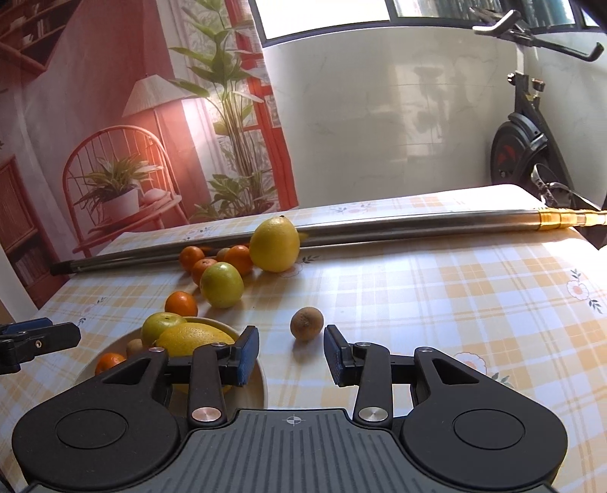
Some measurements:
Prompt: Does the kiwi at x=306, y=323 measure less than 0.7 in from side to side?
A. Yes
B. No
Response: B. No

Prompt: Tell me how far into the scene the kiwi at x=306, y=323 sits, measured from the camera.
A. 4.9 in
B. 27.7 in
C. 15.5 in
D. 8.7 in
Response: D. 8.7 in

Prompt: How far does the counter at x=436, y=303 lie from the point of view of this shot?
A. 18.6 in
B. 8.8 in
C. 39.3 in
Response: B. 8.8 in

